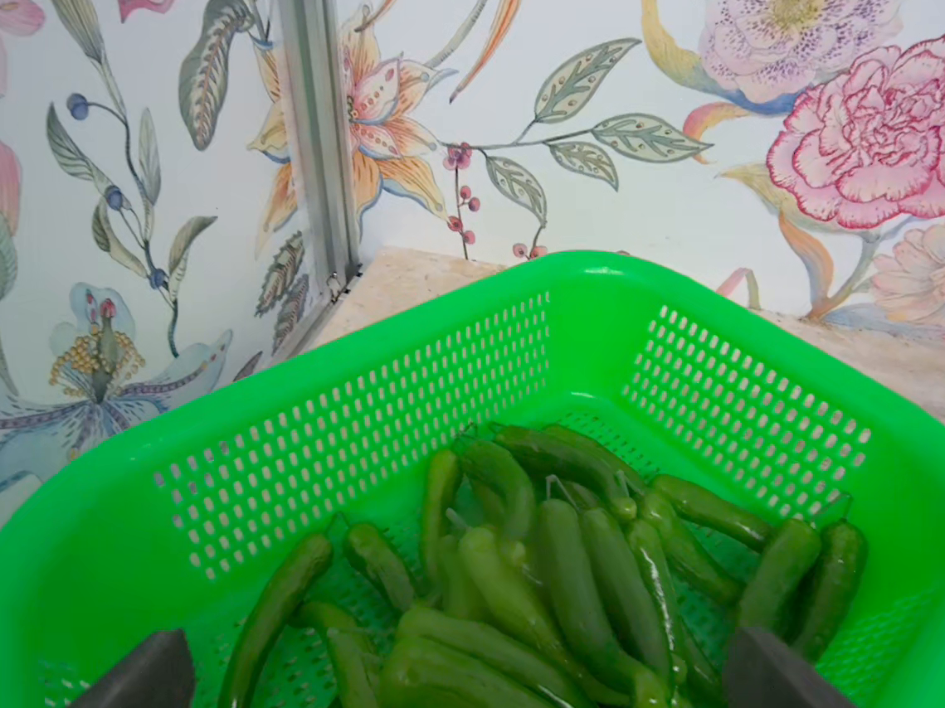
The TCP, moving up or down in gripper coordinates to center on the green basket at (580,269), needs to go 3.2 cm down.
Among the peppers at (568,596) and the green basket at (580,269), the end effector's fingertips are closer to the peppers.
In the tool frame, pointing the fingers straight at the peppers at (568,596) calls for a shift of 4.2 cm right and 9.4 cm down.
